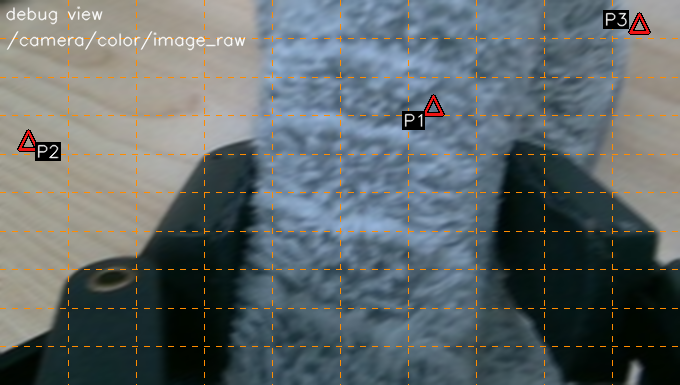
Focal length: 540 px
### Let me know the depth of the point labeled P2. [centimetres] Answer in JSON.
{"estimate_cm": 15.6}

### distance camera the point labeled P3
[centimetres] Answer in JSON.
{"estimate_cm": 14.3}

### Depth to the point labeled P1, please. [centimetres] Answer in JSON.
{"estimate_cm": 7.1}

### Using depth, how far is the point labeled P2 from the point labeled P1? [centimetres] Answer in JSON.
{"estimate_cm": 13.4}

